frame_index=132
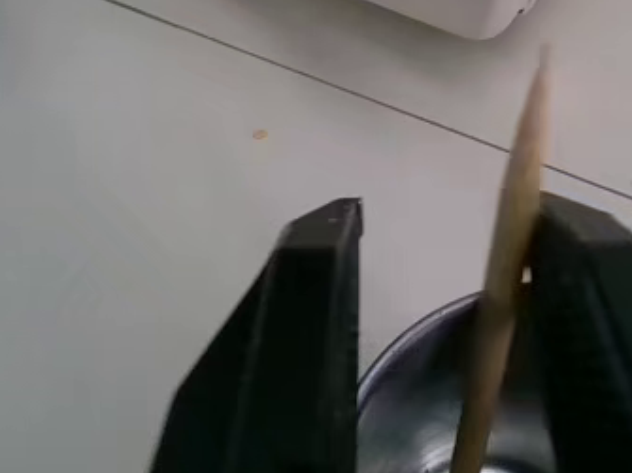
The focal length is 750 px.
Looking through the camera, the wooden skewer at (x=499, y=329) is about 9.3 cm away.
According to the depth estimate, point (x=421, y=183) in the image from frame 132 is 22.1 cm from the camera.
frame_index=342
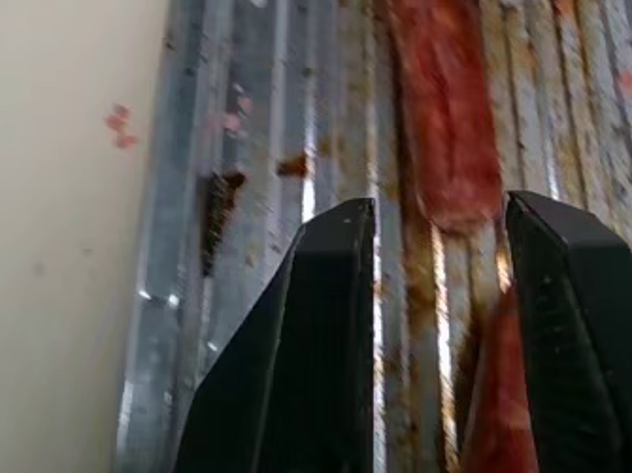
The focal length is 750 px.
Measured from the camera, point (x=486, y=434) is 12.7 cm away.
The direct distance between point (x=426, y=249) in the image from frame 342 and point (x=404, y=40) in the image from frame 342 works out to 4.4 cm.
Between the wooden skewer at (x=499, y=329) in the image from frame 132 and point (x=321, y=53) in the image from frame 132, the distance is 17.1 cm.
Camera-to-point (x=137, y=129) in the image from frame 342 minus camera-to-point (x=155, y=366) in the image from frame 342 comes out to 3.0 cm.
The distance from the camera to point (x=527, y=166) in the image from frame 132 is 9.2 cm.
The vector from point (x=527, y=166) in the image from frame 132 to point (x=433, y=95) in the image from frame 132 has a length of 14.8 cm.
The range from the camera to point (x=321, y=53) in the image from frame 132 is 24.6 cm.
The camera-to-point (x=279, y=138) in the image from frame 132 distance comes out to 23.2 cm.
